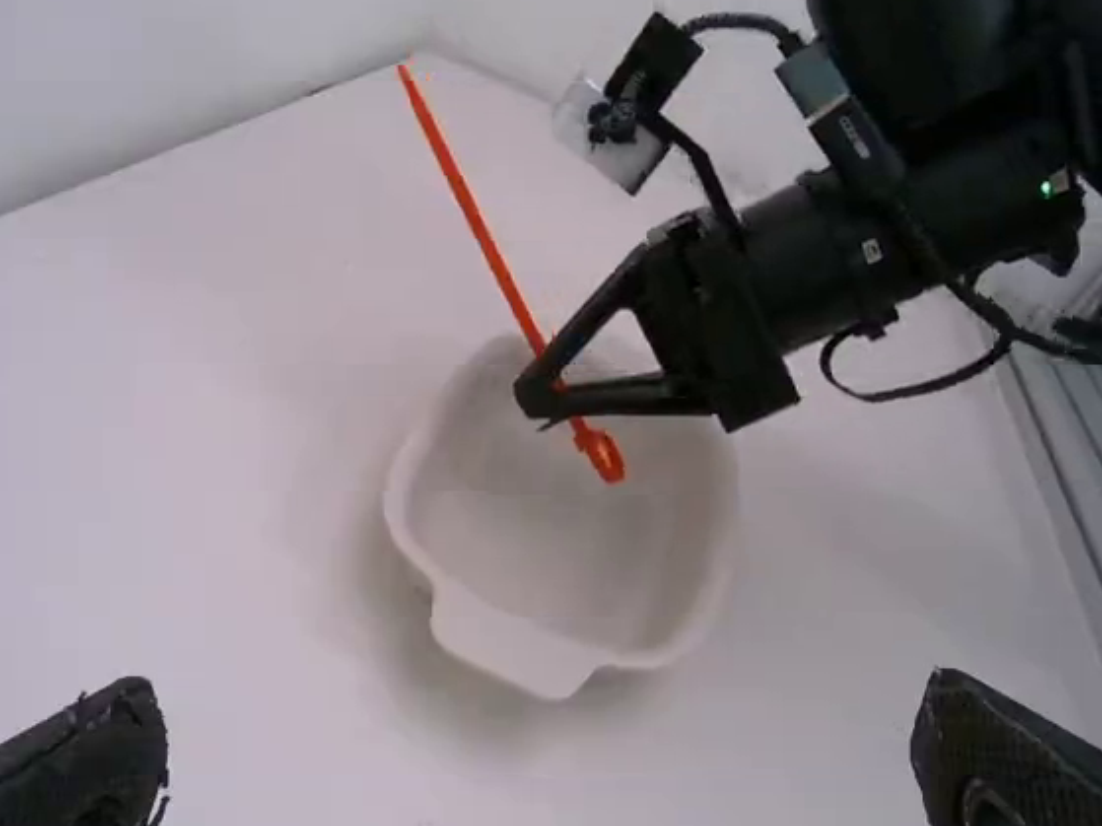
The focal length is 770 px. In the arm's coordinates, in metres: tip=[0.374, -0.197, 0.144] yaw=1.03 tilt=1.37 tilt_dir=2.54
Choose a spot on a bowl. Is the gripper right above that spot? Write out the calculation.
Bowl: pixel (482, 649)
Where the gripper would land: below the picture
Gap right in the picture ≈ 0.016 m
Gap up in the picture ≈ 0.108 m
Picture right, in the arm's axes = (cos(yaw), sin(yaw)) = (cos(1.03), sin(1.03)) = (0.515, 0.857)
Picture up, in the arm's axes = (-sin(yaw), cos(yaw)) = (-0.857, 0.515)
Move = gap right * picture right + gap up * picture up = 0.016 * (0.515, 0.857) + 0.108 * (-0.857, 0.515) = (-0.084, 0.069) m
New position = tip + move = (0.374, -0.197) + (-0.084, 0.069) = (0.290, -0.128) m
Distance to move = sqrt((-0.084)^2 + 0.069^2) = 0.109 m
Lined up (within 0.02 m)? 0.109 >= 0.02, so no
